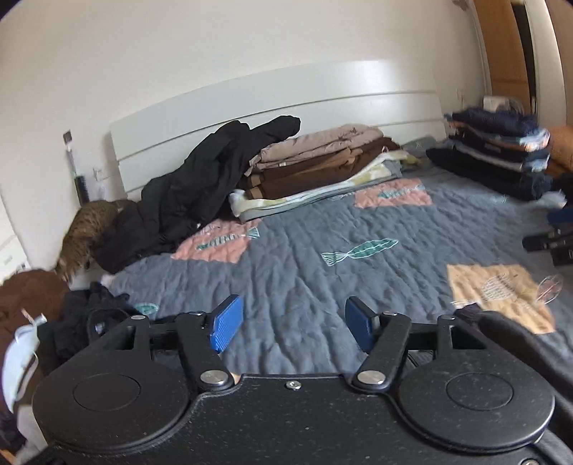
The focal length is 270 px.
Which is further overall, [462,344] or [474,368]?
[462,344]

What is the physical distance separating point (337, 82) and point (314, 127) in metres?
0.261

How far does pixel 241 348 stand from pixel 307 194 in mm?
563

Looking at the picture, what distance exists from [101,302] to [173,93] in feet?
3.582

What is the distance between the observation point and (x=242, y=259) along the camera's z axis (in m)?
0.635

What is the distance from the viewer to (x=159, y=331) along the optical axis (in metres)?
0.087

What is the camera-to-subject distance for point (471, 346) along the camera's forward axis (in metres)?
0.069

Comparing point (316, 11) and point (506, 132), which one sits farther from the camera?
point (316, 11)

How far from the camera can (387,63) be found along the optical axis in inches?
44.11

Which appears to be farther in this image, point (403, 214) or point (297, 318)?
point (403, 214)

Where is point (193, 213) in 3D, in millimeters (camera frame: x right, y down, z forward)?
(-322, -73, 827)

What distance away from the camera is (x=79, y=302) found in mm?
370

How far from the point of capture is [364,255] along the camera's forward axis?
1.809 feet

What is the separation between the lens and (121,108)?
3.389 feet

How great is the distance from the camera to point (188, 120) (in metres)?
1.076

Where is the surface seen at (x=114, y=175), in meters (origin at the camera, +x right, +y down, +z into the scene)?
(-0.954, -0.320, 1.170)

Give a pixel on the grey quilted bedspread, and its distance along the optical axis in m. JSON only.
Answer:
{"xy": [304, 258], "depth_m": 0.587}

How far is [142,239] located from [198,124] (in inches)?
23.86
